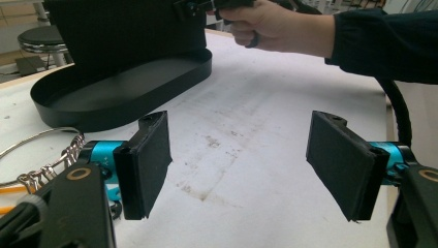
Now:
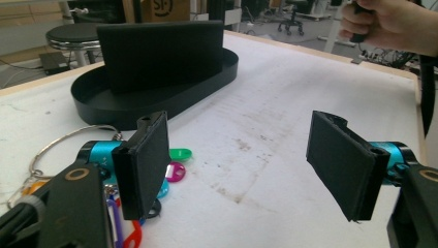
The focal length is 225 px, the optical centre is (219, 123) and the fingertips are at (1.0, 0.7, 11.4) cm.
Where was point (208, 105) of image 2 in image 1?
[179, 103]
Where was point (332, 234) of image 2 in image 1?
[296, 226]
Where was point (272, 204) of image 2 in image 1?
[238, 199]
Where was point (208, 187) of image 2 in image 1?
[173, 186]
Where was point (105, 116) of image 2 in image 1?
[69, 118]
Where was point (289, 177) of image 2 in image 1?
[257, 171]
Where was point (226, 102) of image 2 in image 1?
[198, 99]
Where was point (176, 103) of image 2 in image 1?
[147, 102]
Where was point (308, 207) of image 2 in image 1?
[274, 200]
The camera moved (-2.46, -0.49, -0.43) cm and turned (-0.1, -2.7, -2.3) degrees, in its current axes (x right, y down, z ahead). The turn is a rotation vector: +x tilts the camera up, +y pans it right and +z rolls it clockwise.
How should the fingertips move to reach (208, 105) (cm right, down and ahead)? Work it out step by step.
Same point in image 1: (179, 103)
Lens distortion: small
Corrected for the turn = (179, 103) rotated by (0.1, 2.7, 2.3) degrees = (191, 101)
Parallax in x = 191 − 208 = -17 px
Pixels from centre = 191 − 219 = -28 px
Depth = (focal length × move right − pixels from centre × move ahead) ÷ parallax = (225 × (-2.46) − (-28) × (-0.43)) ÷ (-17) = (-553.5 − 12.04) ÷ (-17) = -565.54 ÷ (-17) = 33.3 cm
Right of the camera = (x − centre x) × depth ÷ focal length = (208 − 219) × 33.3 ÷ 225 = -1.6 cm
Down from the camera = (y − centre y) × depth ÷ focal length = (105 − 123) × 33.3 ÷ 225 = -2.7 cm
Offset = (right, down, depth) − fingertips = (-1.6, -2.7, 33.3) − (1.0, 0.7, 11.4) = (-2.6, -3.4, 21.9) cm
Would closing now pinch that exact spot? no
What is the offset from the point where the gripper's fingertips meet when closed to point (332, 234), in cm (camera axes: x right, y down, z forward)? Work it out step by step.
Same point in image 1: (296, 226)
Lens distortion: small
Corrected for the turn = (296, 226) rotated by (0.1, 2.7, 2.3) degrees = (304, 231)
Parallax in x = 304 − 332 = -28 px
Pixels from centre = 304 − 219 = 85 px
Depth = (focal length × move right − pixels from centre × move ahead) ÷ parallax = (225 × (-2.46) − 85 × (-0.43)) ÷ (-28) = (-553.5 − (-36.55)) ÷ (-28) = -516.95 ÷ (-28) = 18.5 cm
Right of the camera = (x − centre x) × depth ÷ focal length = (332 − 219) × 18.5 ÷ 225 = 9.3 cm
Down from the camera = (y − centre y) × depth ÷ focal length = (234 − 123) × 18.5 ÷ 225 = 9.1 cm
Offset = (right, down, depth) − fingertips = (9.3, 9.1, 18.5) − (1.0, 0.7, 11.4) = (8.3, 8.4, 7.1) cm
Would closing now pinch that exact spot? no
